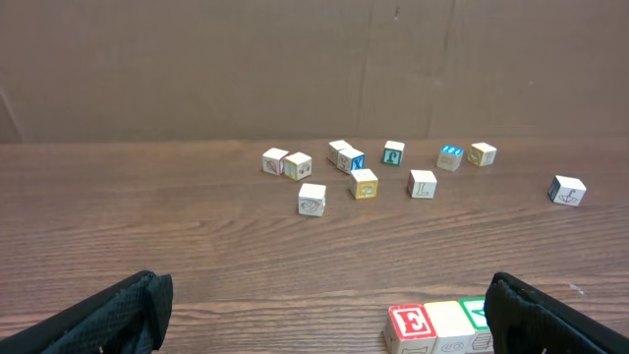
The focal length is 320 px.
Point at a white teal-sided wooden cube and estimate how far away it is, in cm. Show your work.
Position in the image: (566, 191)
Edge pixels: (564, 204), (569, 177)
Span in the image = √((569 - 564)² + (204 - 177)²) = 27 px
Physical span ≈ 3.9 cm
Depth = focal length · physical span / span in the image = 320 · 3.9 / 27 = 46.2 cm
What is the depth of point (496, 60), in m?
0.587
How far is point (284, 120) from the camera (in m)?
0.611
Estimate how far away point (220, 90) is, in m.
0.574
